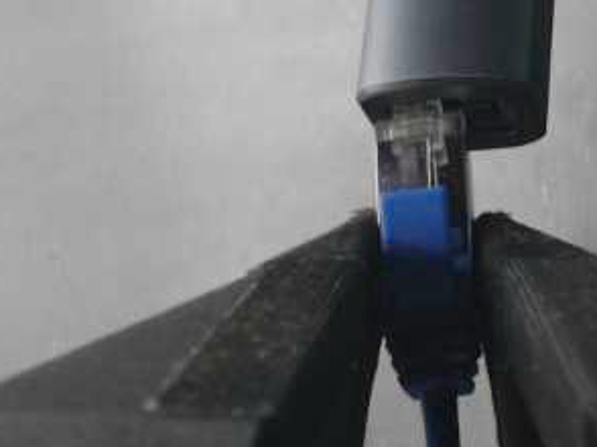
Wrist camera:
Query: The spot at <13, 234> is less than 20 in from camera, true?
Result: yes
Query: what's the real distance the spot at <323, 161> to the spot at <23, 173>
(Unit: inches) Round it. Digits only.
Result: 3
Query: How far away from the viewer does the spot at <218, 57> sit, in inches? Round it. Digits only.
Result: 13
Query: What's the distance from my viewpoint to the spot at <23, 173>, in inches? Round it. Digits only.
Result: 13
